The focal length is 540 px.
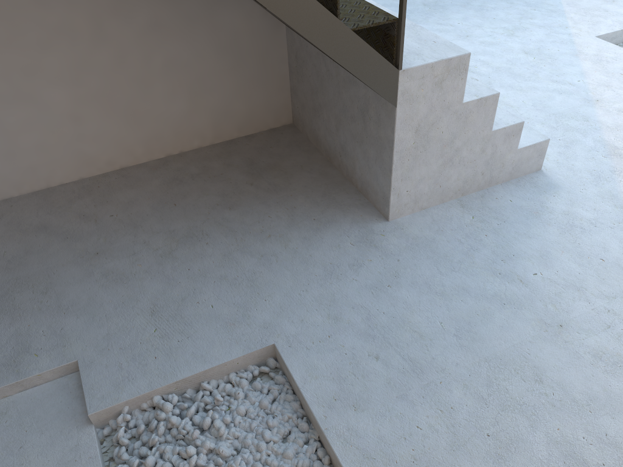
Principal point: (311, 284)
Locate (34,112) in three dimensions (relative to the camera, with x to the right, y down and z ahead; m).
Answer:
(-1.38, -0.86, 2.67)

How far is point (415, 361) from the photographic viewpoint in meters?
1.98

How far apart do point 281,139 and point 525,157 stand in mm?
1367

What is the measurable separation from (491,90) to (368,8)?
702 millimetres

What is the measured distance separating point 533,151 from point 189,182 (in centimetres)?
180

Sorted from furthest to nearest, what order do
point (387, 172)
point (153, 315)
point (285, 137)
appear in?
point (285, 137) > point (387, 172) > point (153, 315)

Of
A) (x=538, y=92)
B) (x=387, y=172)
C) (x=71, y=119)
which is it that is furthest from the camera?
(x=538, y=92)

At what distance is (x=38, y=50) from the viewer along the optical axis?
8.24ft

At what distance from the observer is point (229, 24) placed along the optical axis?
2.81 meters

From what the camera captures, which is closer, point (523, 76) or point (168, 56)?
point (168, 56)

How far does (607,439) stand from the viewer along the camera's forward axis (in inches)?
67.6

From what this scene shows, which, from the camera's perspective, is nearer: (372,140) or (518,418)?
(518,418)

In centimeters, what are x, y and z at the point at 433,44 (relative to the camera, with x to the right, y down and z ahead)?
(51, -101, 225)

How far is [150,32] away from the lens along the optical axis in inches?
105

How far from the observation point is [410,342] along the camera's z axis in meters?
2.04

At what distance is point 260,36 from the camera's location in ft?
9.58

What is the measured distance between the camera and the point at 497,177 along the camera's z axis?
273 cm

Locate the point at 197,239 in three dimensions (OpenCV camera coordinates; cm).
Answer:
(-54, -21, 255)

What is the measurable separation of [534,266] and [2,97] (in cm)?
258

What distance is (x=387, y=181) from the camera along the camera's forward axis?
2462 mm

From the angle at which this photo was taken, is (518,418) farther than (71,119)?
No

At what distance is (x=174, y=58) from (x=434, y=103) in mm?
1407

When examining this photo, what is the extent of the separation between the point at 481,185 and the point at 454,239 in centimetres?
43
